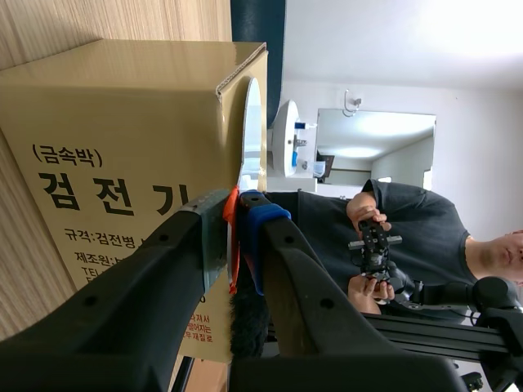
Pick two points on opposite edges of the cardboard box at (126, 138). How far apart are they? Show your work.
Actual size: about 13.4 cm
Endpoints: (28, 185), (265, 74)
Size in the image = sqrt((265 - 28)^2 + (185 - 74)^2) = 262 px
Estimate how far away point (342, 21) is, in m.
1.810
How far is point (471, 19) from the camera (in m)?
1.663
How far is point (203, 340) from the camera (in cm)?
19.4
